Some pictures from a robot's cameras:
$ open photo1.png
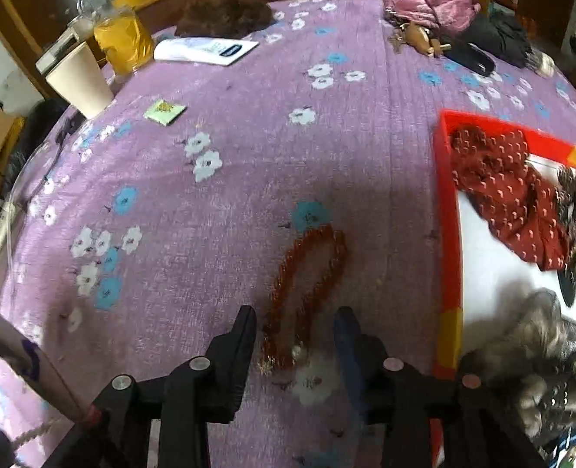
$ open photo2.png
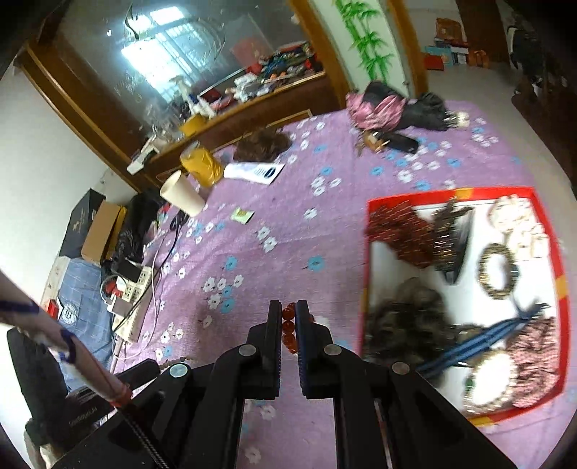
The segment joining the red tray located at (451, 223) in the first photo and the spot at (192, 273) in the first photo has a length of 14.4 cm.
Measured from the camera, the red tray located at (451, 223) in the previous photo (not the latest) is 11.4 cm away.
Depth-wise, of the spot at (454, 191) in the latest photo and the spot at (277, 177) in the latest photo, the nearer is the spot at (454, 191) in the latest photo.
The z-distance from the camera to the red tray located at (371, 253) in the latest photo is 26.1 cm.
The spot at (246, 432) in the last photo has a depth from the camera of 20.6 cm.
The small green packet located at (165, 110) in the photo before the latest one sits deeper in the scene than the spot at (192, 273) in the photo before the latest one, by 7.5 cm.
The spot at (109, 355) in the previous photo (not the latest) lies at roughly 13.5 cm from the camera.
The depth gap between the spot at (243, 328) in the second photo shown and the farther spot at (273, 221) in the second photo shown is 8.3 cm.
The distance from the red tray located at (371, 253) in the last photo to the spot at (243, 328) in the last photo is 19.9 cm.
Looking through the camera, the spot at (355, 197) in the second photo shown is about 32.5 cm away.
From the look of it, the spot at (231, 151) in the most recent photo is 61.1 cm from the camera.
